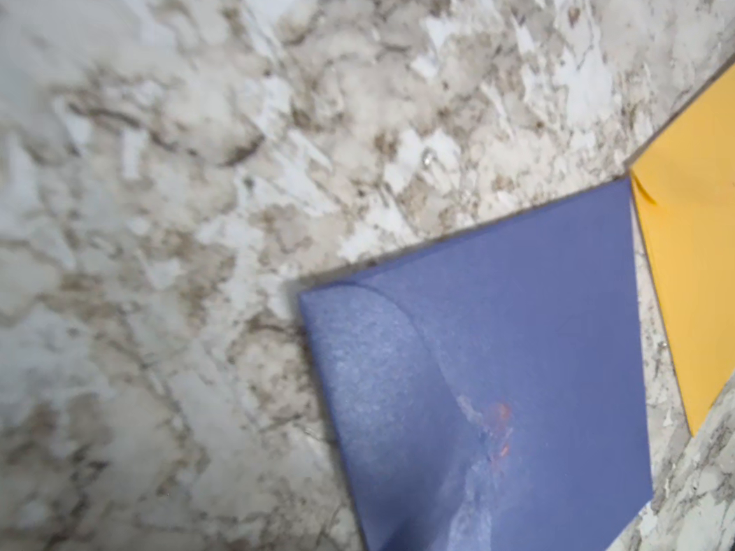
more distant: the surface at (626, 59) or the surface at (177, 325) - the surface at (626, 59)
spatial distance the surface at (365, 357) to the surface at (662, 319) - 12cm
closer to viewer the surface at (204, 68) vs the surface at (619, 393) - the surface at (204, 68)
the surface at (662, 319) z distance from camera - 15cm
